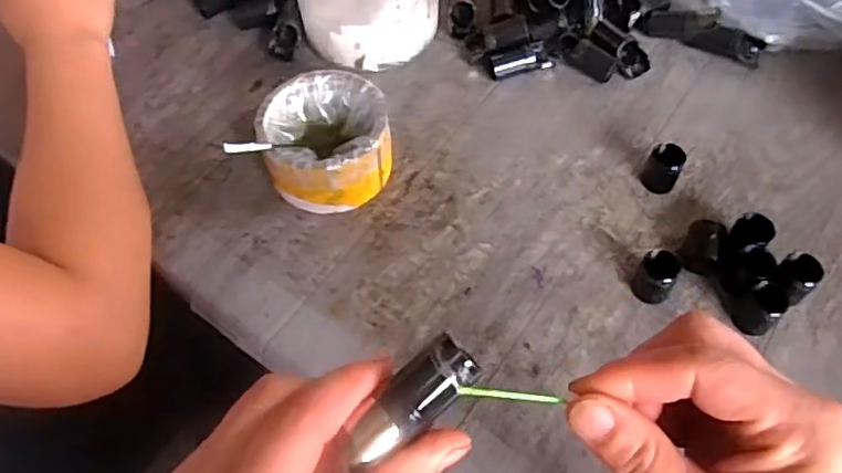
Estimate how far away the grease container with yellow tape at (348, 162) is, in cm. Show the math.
Opposite edges: (323, 69), (323, 214)
True span ≈ 9.9 cm
Apparent span = 214 − 69 = 145 px
Focal length ≈ 660 px
Depth = focal length × true span / apparent span = 660 × 9.9 / 145 = 45.1 cm
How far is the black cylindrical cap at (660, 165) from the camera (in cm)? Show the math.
Opposite edges: (674, 143), (650, 192)
True span ≈ 3.6 cm
Apparent span = √((674 − 650)² + (192 − 143)²) = 55 px
Depth = focal length × true span / apparent span = 660 × 3.6 / 55 = 43.2 cm
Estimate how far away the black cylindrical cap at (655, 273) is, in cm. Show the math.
Opposite edges: (668, 251), (642, 301)
True span ≈ 3.5 cm
Apparent span = √((668 − 642)² + (301 − 251)²) = 56 px
Depth = focal length × true span / apparent span = 660 × 3.5 / 56 = 41.2 cm
